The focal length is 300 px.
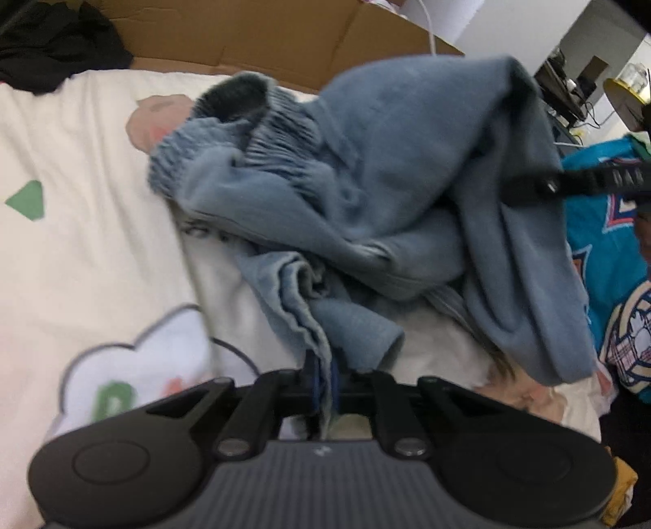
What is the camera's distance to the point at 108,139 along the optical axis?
0.641 ft

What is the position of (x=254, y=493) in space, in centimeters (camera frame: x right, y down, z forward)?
(-1.4, 4.2, 4.5)

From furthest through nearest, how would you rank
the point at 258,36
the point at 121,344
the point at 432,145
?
the point at 258,36 > the point at 432,145 > the point at 121,344

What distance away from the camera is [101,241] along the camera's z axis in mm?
146

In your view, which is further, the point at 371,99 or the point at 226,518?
the point at 371,99

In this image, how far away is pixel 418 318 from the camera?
7.55 inches

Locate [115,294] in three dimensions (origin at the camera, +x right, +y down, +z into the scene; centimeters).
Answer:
(-11.9, 0.9, 13.4)

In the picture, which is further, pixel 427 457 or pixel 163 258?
pixel 163 258

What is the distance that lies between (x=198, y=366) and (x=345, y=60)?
1.995ft

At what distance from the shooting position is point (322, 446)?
0.061 m

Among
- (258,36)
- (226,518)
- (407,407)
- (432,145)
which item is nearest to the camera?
(226,518)

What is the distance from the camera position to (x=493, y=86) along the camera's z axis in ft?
0.434

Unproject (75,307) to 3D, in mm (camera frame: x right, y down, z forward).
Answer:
(-140, 16, 119)

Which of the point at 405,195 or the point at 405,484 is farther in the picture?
the point at 405,195

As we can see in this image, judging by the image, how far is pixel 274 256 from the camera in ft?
0.499

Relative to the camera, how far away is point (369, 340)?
13.0cm

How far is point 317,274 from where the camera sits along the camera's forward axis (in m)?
0.154

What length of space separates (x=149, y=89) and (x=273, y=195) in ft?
1.043

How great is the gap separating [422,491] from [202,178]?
0.519ft

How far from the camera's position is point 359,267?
154 mm

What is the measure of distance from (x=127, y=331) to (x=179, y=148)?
0.390 feet

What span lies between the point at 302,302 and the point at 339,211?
5.8 centimetres

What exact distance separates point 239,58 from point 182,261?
50.7 cm
